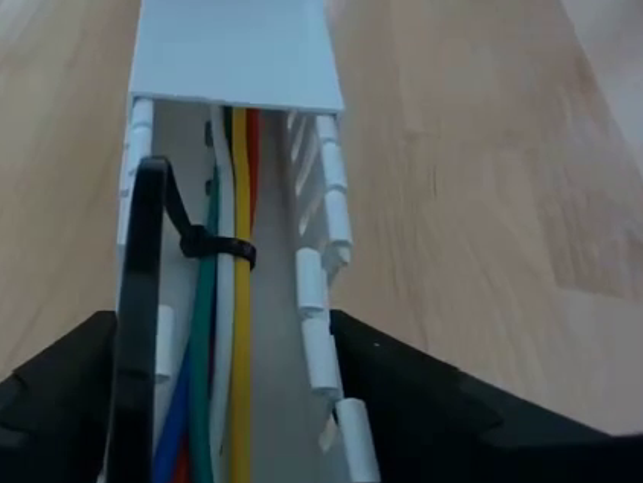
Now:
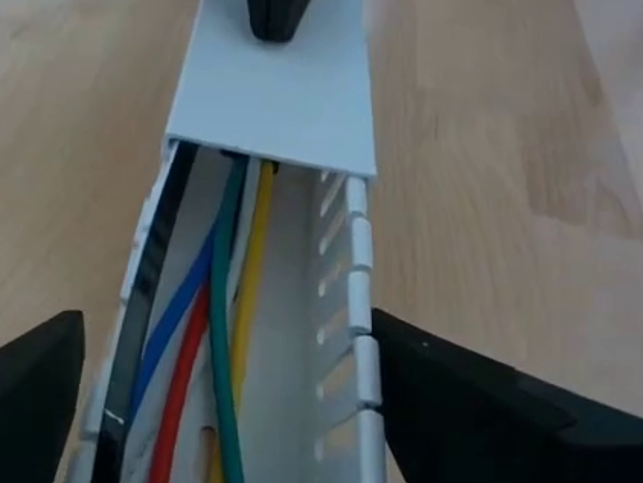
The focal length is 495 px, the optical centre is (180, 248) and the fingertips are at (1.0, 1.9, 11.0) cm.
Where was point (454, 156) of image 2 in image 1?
[460, 216]
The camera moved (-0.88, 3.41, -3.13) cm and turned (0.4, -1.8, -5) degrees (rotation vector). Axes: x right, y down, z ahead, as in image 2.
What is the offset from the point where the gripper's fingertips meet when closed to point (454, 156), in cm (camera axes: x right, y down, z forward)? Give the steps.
Match in image 1: (460, 216)
Lens distortion: small
Corrected for the turn = (460, 216) rotated by (-0.4, 1.8, 5) degrees = (482, 245)
Shift in y = 245 − 156 = 89 px
Pixels from centre = 245 − 248 = -3 px
Depth = (focal length × move down − pixels from centre × move ahead) ÷ shift = (495 × 3.41 − (-3) × (-3.13)) ÷ 89 = (1687.95 − 9.39) ÷ 89 = 1678.56 ÷ 89 = 18.9 cm
Right of the camera ≈ 10.6 cm
Down from the camera ≈ -3.6 cm
From the fingertips = (right, down, depth) − fingertips = (10.6, -3.6, 18.9) − (1.0, 1.9, 11.0) = (9.6, -5.5, 7.9) cm
Is that point where the fingertips would close? no
